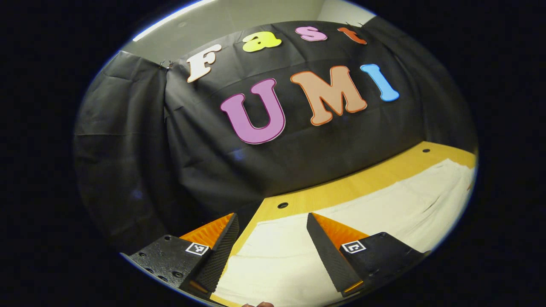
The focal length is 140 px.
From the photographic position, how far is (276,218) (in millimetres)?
487

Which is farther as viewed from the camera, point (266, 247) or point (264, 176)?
point (264, 176)

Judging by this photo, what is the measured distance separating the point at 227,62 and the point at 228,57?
0.167ft

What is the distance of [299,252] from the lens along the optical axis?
264 millimetres

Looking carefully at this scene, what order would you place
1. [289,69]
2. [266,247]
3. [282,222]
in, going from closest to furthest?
[266,247] → [282,222] → [289,69]

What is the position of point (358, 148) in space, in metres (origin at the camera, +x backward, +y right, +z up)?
(-0.575, 0.422, 0.046)

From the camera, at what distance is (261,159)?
2.141 feet

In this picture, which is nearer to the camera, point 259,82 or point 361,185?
point 361,185

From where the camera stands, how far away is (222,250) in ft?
0.26

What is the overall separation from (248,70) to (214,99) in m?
0.25

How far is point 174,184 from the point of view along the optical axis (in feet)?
2.09

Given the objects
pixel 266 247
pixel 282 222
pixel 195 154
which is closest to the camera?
pixel 266 247

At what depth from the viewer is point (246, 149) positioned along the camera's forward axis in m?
0.65

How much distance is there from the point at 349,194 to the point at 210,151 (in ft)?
2.27

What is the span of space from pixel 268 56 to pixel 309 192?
0.83 metres

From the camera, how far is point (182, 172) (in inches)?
26.90

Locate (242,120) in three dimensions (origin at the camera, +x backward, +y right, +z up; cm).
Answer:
(-61.3, -14.5, 19.1)

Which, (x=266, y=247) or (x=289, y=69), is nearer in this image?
(x=266, y=247)

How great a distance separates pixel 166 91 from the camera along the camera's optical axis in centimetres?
67.2

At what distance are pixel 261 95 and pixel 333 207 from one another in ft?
2.00

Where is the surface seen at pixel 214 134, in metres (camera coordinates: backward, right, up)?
(-0.644, -0.296, 0.130)

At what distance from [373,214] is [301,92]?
24.20 inches

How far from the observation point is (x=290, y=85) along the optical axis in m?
0.56
